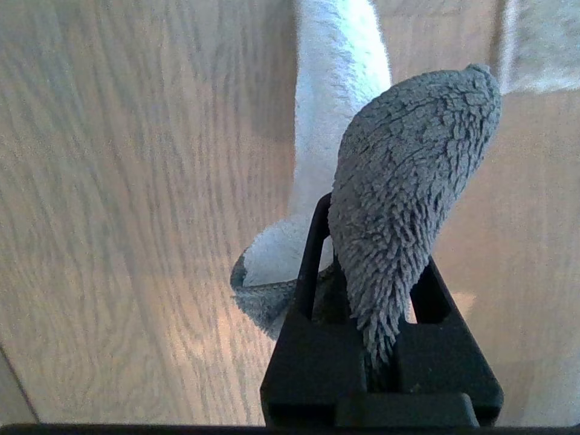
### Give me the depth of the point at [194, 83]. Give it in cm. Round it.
It's about 26 centimetres away.

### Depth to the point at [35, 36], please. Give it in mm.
That's 246 millimetres.

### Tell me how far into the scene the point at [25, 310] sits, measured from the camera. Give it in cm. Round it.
It's about 33 centimetres away.

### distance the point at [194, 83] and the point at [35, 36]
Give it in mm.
roughly 90 millimetres

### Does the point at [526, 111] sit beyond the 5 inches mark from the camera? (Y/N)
Y.

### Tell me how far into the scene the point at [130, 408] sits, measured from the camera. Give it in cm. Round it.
Approximately 38 centimetres.

